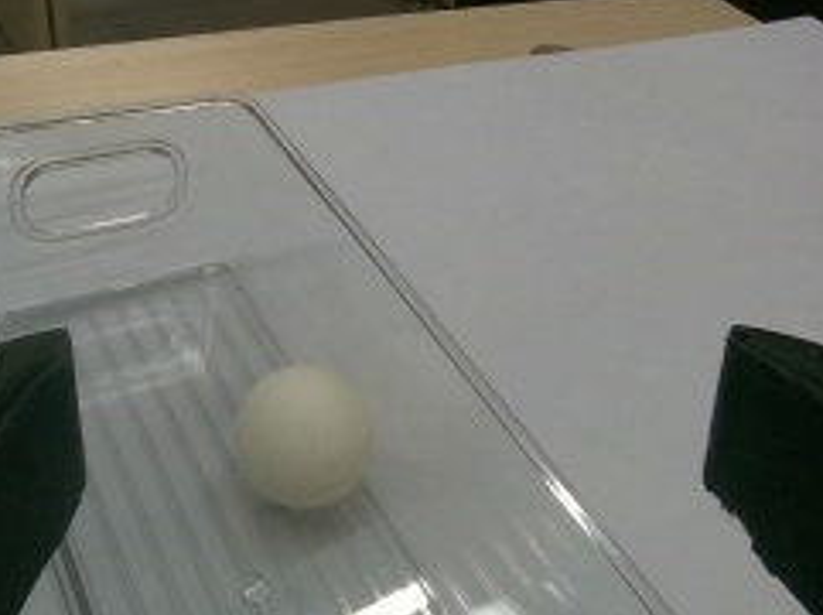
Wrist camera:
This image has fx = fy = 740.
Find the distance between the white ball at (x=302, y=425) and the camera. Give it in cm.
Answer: 19.8 centimetres
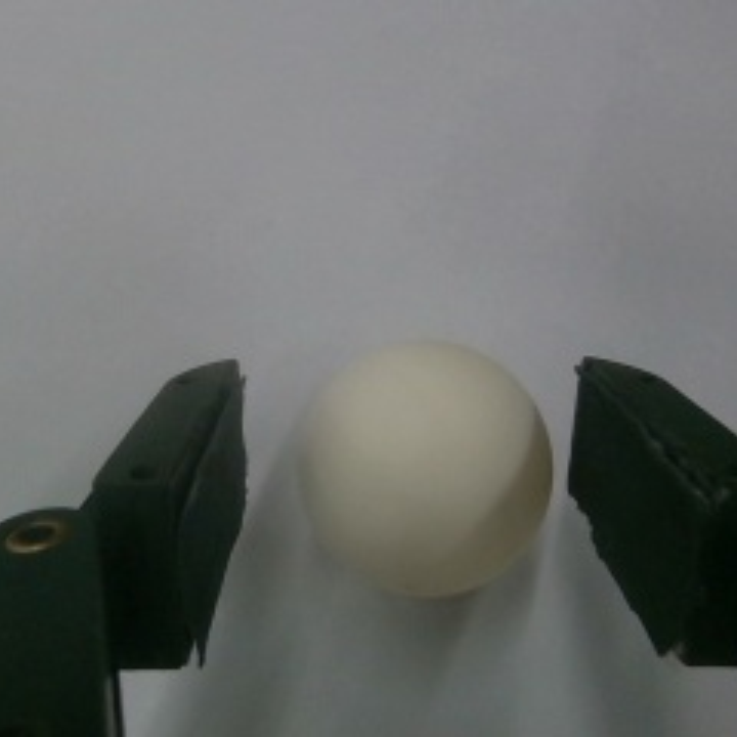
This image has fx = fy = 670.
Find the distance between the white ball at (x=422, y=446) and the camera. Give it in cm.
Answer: 9.5 centimetres
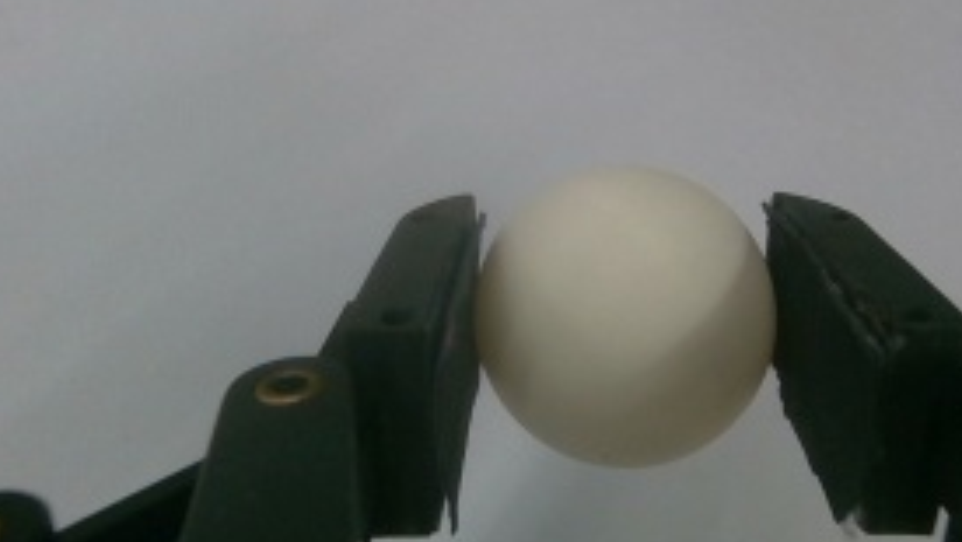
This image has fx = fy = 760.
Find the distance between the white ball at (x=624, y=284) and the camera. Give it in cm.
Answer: 8.0 centimetres
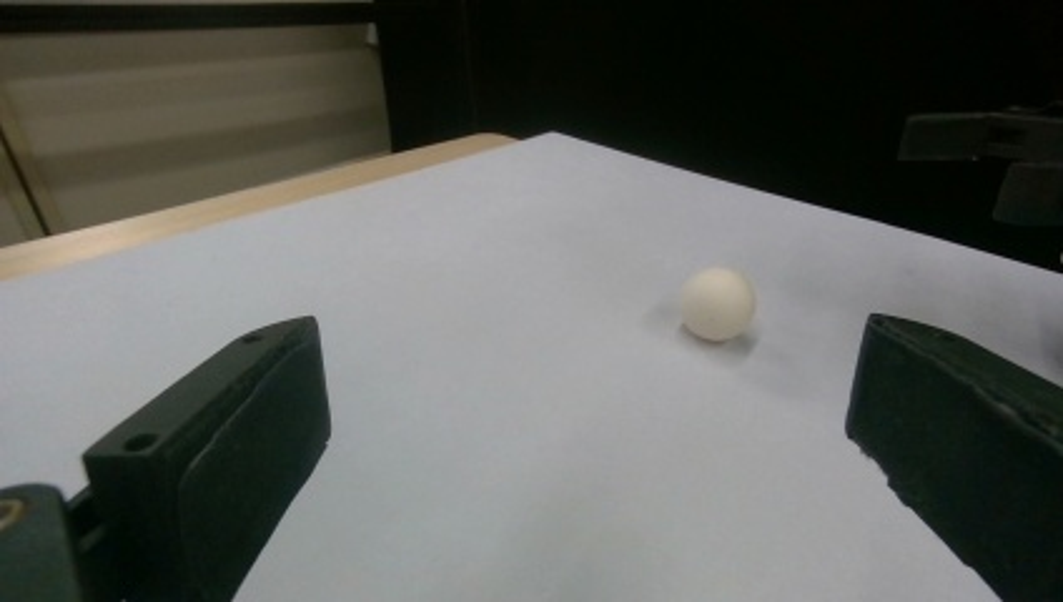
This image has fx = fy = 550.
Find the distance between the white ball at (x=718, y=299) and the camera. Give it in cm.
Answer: 28.4 centimetres
